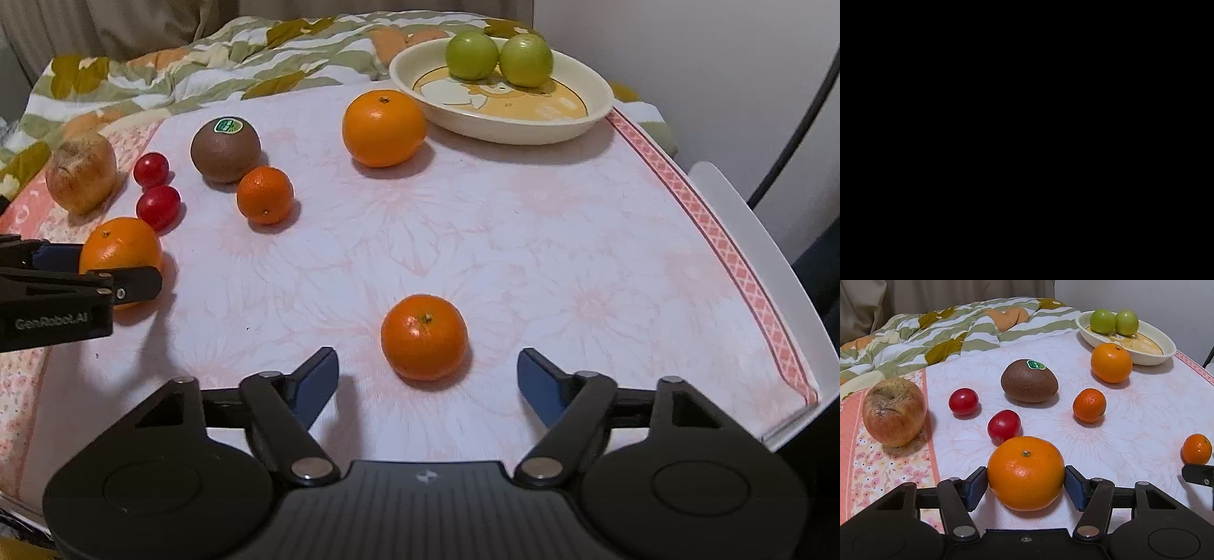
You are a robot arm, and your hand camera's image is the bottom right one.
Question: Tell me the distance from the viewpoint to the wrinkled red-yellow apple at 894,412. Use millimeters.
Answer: 164

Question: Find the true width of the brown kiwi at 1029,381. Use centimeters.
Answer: 6.4

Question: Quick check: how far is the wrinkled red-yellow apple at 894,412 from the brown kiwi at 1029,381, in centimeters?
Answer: 13.9

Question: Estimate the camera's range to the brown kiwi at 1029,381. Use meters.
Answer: 0.219

